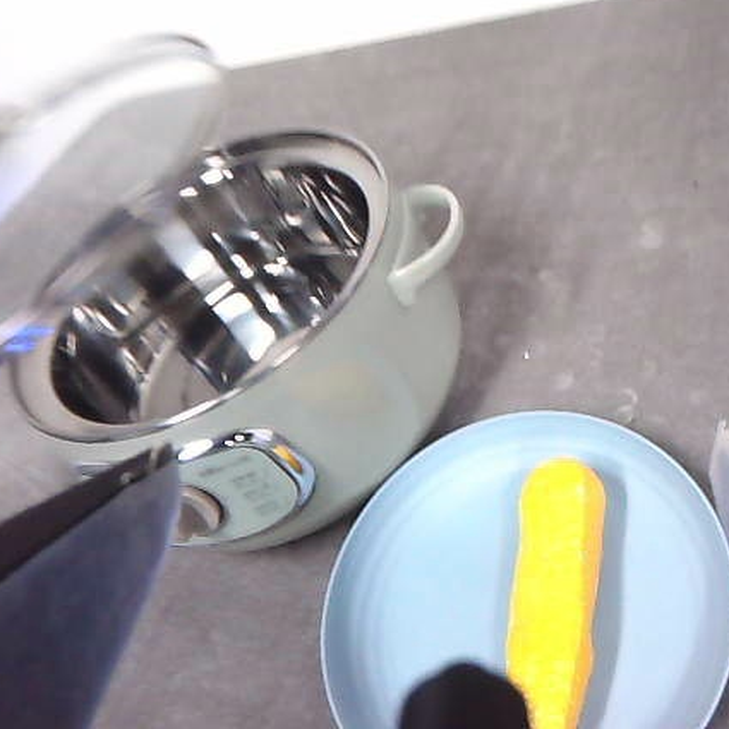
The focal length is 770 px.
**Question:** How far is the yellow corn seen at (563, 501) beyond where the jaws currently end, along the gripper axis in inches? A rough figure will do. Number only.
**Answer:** 8

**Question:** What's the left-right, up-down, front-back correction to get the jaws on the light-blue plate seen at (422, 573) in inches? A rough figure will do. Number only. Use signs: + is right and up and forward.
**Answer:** -1, -8, +8

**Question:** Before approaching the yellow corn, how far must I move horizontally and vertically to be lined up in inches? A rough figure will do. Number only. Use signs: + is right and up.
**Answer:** +2, -6

